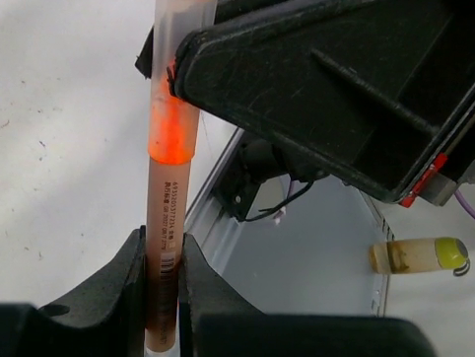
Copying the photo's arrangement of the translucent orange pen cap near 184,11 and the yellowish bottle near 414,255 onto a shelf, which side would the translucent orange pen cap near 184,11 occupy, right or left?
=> left
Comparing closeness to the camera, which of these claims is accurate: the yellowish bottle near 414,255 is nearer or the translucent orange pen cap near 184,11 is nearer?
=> the translucent orange pen cap is nearer
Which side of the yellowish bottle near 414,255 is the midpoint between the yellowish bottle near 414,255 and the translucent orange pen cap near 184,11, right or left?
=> left
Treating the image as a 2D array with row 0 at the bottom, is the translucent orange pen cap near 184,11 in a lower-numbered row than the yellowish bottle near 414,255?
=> no
